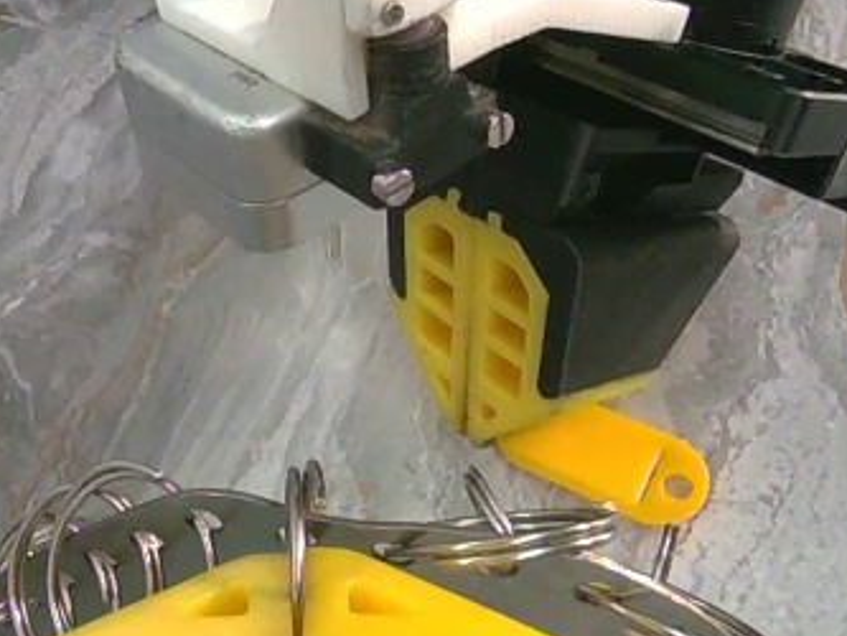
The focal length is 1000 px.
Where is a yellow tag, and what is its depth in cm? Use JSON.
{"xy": [609, 456], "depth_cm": 21.9}
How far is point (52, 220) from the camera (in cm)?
31.0
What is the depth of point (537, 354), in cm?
19.4
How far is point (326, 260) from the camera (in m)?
0.276
